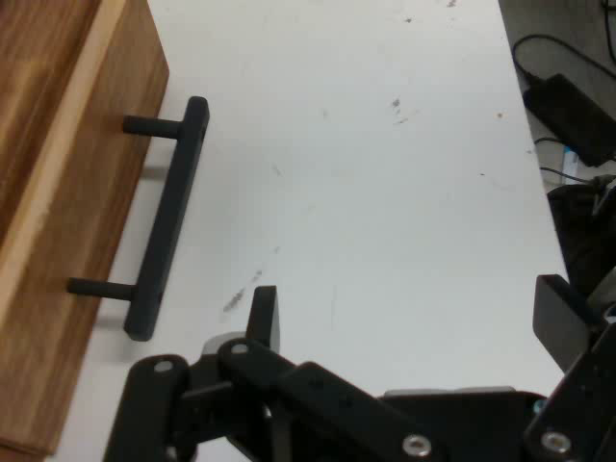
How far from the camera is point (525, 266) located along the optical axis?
422 mm

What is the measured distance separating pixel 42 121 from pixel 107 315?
14.0 centimetres

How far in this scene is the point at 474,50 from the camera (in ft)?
1.723

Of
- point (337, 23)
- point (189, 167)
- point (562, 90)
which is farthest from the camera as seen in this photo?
point (562, 90)

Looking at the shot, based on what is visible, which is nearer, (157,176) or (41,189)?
(41,189)

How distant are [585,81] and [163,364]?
1.797 metres

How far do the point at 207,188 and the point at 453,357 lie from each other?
223mm

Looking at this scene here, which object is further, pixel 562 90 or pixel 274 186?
pixel 562 90

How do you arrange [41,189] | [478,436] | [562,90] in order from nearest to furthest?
[478,436]
[41,189]
[562,90]

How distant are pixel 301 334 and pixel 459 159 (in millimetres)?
193

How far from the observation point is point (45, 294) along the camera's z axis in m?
0.329

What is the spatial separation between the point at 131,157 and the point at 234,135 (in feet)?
0.293

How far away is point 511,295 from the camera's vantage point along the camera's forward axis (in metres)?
0.412

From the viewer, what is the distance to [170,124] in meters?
0.408

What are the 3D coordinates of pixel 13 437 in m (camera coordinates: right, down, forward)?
(-0.156, 0.110, 0.312)

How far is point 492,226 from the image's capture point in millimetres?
438

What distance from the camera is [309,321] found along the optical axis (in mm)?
405

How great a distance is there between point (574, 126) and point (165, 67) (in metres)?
1.337

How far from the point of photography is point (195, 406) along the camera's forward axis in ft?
0.418

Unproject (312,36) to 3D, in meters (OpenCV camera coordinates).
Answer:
(0.003, -0.178, 0.535)

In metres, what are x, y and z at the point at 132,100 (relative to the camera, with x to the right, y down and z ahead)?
(-0.126, -0.093, 0.420)

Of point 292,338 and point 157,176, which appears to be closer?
point 292,338

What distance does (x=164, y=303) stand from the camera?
16.23 inches
